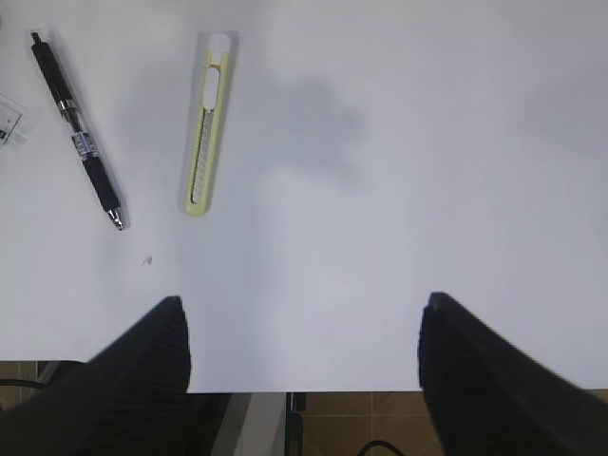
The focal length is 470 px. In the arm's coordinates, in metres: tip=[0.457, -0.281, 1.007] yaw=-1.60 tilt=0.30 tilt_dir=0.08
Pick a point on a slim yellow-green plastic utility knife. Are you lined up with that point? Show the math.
Slim yellow-green plastic utility knife: at (212, 104)
Going straight down, the gripper lands at: (305, 206)
Gap right in the picture: about -0.064 m
Gap up in the picture: about 0.071 m
Picture right, in the arm's axes = (cos(yaw), sin(yaw)) = (cos(-1.60), sin(-1.60)) = (-0.029, -1.000)
Picture up, in the arm's axes = (-sin(yaw), cos(yaw)) = (1.000, -0.029)
Move = gap right * picture right + gap up * picture up = -0.064 * (-0.029, -1.000) + 0.071 * (1.000, -0.029) = (0.073, 0.062) m
Target = tip + move = (0.457, -0.281) + (0.073, 0.062) = (0.530, -0.219) m
Distance to move = sqrt(0.073^2 + 0.062^2) = 0.096 m
Lined up (within 0.02 m)? 0.096 >= 0.02, so no
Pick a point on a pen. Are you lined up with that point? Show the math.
Pen: at (47, 62)
Going straight down, the gripper lands at: (305, 206)
Gap right in the picture: about -0.174 m
Gap up in the picture: about 0.098 m
Picture right, in the arm's axes = (cos(yaw), sin(yaw)) = (cos(-1.60), sin(-1.60)) = (-0.029, -1.000)
Picture up, in the arm's axes = (-sin(yaw), cos(yaw)) = (1.000, -0.029)
Move = gap right * picture right + gap up * picture up = -0.174 * (-0.029, -1.000) + 0.098 * (1.000, -0.029) = (0.103, 0.171) m
Target = tip + move = (0.457, -0.281) + (0.103, 0.171) = (0.560, -0.110) m
Distance to move = sqrt(0.103^2 + 0.171^2) = 0.200 m
Lined up (within 0.02 m)? 0.200 >= 0.02, so no
